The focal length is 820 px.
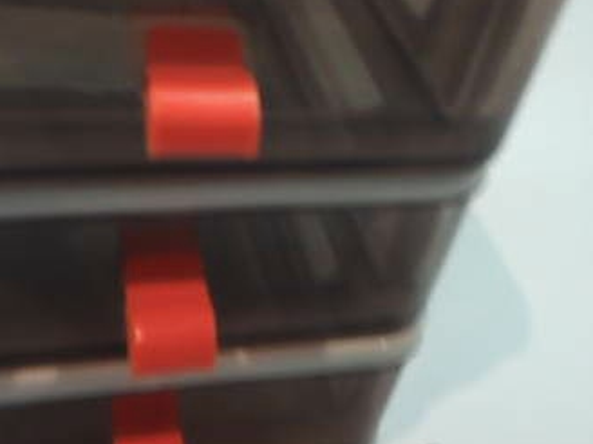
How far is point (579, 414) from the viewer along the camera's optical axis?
0.260m

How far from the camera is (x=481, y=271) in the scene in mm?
299

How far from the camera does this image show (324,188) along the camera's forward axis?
15.0 centimetres

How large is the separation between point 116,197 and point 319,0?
48 millimetres

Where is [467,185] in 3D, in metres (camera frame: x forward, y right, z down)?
(0.161, 0.033, -0.007)

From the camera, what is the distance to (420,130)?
147 mm

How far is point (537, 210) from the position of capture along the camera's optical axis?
33.1 centimetres

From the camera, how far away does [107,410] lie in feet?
0.600

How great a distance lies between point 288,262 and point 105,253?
36 millimetres

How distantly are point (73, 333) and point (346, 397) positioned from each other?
6.9cm

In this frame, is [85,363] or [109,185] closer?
[109,185]

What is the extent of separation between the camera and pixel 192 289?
15.5cm

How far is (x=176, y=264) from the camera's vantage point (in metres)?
0.157

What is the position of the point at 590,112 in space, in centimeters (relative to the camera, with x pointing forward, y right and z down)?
(39.4, 14.0, -5.2)

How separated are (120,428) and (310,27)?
0.105 metres

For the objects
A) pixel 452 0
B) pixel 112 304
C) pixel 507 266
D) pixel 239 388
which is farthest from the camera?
pixel 507 266

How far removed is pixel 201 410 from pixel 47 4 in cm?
10.6

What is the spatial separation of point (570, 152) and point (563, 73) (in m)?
0.072

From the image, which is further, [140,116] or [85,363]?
[85,363]

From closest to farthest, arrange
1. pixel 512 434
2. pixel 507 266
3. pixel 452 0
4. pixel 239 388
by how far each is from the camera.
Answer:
pixel 452 0 → pixel 239 388 → pixel 512 434 → pixel 507 266

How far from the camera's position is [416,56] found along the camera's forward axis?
0.444 ft

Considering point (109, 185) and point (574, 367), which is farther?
point (574, 367)

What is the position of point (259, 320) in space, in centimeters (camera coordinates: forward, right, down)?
(17.5, -0.8, 2.1)
